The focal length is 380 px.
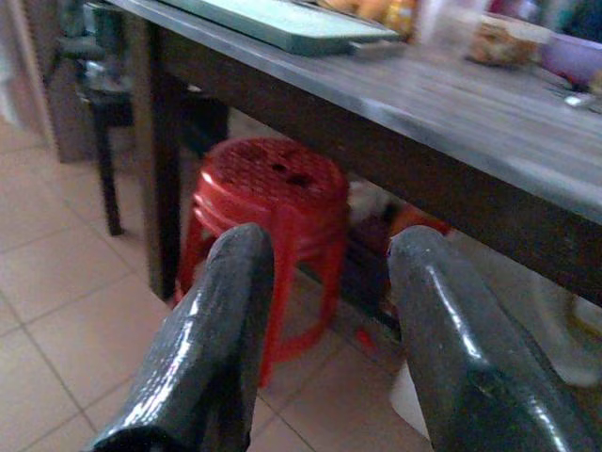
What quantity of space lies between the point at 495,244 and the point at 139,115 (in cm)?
62.6

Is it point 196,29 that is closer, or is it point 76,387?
point 196,29

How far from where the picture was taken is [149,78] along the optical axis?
0.631 metres

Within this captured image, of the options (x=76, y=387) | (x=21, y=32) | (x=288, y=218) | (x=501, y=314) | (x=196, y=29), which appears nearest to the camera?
(x=501, y=314)

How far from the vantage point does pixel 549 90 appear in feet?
1.835

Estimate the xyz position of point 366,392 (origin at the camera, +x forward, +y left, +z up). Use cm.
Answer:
(88.6, -14.9, -40.1)

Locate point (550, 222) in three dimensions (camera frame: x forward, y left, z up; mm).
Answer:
(325, -211, -3)

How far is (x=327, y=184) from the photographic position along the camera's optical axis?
2.320 ft

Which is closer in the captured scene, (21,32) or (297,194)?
(297,194)

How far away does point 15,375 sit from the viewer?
79.4 cm

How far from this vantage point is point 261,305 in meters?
0.080

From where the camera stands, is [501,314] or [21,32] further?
[21,32]

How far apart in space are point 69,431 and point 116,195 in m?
0.579

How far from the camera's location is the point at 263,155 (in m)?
0.744

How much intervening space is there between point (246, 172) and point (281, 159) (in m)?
0.091

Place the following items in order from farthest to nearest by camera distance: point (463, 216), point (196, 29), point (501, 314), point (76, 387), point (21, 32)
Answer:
point (21, 32) → point (76, 387) → point (196, 29) → point (463, 216) → point (501, 314)

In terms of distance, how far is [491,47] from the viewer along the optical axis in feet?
2.125

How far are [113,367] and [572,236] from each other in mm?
877

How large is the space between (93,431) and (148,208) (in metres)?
0.449

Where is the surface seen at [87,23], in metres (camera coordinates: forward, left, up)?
(0.925, 0.519, 0.475)

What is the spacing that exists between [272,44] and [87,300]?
804 mm

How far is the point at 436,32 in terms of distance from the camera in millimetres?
598

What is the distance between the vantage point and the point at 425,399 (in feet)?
0.253
